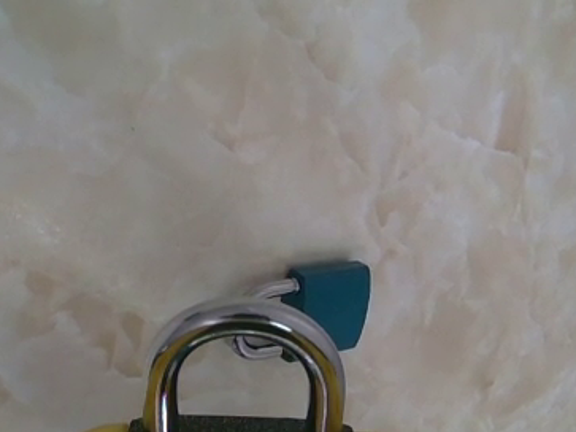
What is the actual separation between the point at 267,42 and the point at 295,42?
12 mm

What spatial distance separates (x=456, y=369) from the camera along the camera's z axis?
13.31 inches

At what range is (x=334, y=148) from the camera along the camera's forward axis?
241mm

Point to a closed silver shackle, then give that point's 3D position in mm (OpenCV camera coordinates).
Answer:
(245, 327), at (-6, 15, 81)

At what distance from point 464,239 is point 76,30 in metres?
0.208

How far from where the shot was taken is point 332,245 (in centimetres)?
25.5

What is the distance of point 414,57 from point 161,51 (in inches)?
4.36

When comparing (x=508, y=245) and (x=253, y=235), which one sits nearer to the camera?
(x=253, y=235)

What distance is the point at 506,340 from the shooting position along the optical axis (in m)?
0.361

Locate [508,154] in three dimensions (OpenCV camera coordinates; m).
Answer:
(0.105, -0.029, 0.310)

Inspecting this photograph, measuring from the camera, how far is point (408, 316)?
299 millimetres

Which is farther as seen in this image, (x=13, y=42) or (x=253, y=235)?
(x=253, y=235)

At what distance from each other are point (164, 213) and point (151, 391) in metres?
0.127

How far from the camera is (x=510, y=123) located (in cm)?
30.4

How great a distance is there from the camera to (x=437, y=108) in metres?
0.270

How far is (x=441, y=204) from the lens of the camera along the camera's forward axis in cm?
29.0

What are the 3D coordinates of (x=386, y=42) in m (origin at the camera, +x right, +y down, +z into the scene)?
(0.037, -0.065, 0.243)

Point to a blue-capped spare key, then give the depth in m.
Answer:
(332, 302), 0.243 m

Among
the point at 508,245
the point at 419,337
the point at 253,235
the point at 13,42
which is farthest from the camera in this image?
the point at 508,245
